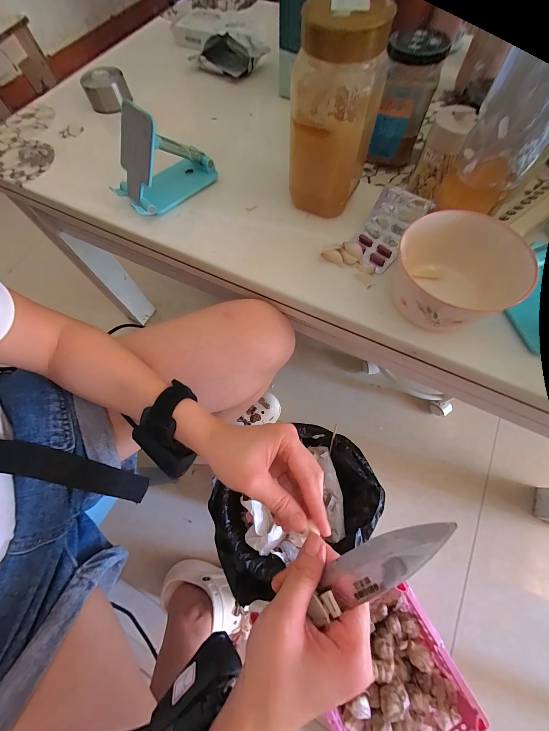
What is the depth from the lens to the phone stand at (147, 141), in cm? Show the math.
Opposite edges: (121, 108), (217, 178)
True size parallel to the image plane ≈ 14.4 cm
Size in pixels = √((217 - 121)² + (178 - 108)²) = 119 px
Focal length ≈ 270 px
Depth = focal length · true size / size in pixels = 270 · 14.4 / 119 = 32.7 cm
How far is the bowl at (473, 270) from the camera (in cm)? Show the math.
Opposite edges: (393, 270), (537, 270)
True size parallel to the image plane ≈ 13.9 cm
Size in pixels = 537 - 393 = 144 px
Depth = focal length · true size / size in pixels = 270 · 13.9 / 144 = 26.1 cm
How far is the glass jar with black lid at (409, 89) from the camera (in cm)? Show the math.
Opposite edges: (423, 28), (388, 167)
True size parallel to the image plane ≈ 17.8 cm
Size in pixels = √((423 - 388)² + (167 - 28)²) = 143 px
Depth = focal length · true size / size in pixels = 270 · 17.8 / 143 = 33.6 cm
